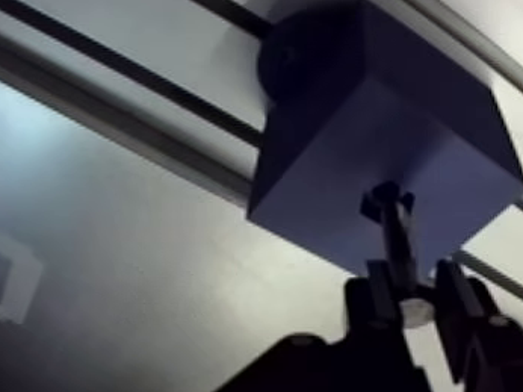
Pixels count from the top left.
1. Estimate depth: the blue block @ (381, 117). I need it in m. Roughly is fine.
0.18 metres
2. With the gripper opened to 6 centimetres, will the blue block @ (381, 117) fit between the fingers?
no
